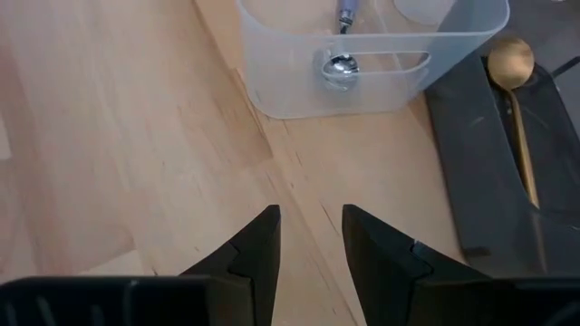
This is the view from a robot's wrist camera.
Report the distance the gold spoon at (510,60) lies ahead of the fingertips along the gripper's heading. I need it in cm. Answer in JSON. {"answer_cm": 14.4}
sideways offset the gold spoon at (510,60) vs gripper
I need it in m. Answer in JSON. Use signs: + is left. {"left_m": -0.161}
